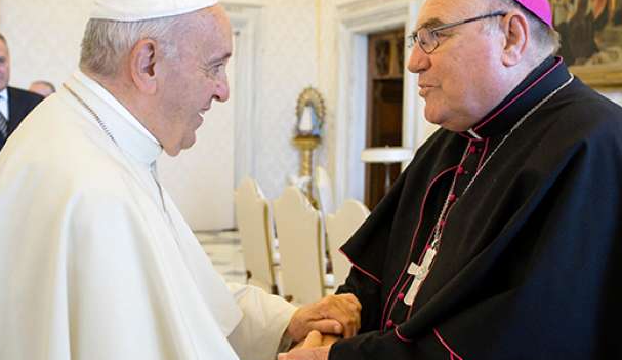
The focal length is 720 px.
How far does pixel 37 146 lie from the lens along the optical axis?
4.50 ft

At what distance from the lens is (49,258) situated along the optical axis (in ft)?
4.24

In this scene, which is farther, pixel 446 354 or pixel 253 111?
pixel 253 111

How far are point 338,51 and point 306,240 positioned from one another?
539 cm

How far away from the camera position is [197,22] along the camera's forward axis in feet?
5.01

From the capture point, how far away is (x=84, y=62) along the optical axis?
151 cm

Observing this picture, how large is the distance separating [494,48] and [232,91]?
7.94 meters

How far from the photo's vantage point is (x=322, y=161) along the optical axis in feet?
31.6

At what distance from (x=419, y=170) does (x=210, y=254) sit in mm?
6235

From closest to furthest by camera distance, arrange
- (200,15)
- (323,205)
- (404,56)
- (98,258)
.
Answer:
(98,258) < (200,15) < (323,205) < (404,56)

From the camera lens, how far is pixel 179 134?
1.57 meters

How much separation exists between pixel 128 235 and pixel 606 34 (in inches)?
190

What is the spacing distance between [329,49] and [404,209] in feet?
25.0

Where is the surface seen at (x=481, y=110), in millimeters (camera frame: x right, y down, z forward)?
(413, -169, 1722)

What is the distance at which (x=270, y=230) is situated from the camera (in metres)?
4.68

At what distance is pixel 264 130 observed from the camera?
379 inches

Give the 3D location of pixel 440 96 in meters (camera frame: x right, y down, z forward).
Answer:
(0.31, -0.20, 1.71)

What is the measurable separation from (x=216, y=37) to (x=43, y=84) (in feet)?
19.2

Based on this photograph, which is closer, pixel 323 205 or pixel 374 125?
pixel 323 205

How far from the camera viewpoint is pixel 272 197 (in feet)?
32.2

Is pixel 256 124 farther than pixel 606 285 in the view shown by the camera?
Yes

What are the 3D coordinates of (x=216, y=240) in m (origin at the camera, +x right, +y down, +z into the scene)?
(-1.17, 0.75, 8.96)

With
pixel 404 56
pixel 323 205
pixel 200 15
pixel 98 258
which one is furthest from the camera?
pixel 404 56
